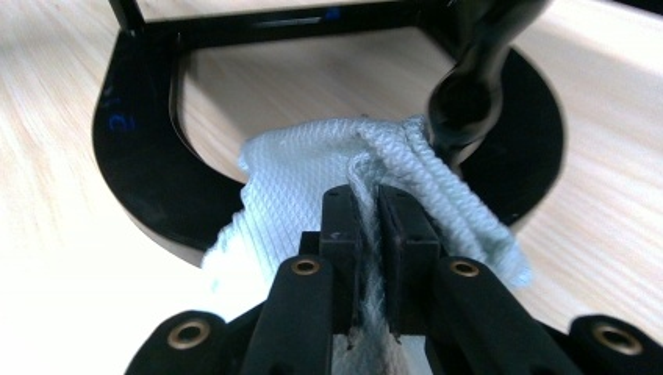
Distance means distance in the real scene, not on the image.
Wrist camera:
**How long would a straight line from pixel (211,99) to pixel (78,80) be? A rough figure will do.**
Looks like 96 millimeters.

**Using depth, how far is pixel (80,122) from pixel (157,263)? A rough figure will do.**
Estimated: 117 millimeters.

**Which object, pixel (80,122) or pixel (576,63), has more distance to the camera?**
Pixel (576,63).

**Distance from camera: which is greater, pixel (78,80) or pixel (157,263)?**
Pixel (78,80), it's more distant.

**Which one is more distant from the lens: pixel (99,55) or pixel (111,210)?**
I think pixel (99,55).

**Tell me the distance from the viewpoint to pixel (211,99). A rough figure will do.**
Estimated at 215 millimeters.

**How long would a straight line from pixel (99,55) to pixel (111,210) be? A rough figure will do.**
Around 155 millimeters, point to point.

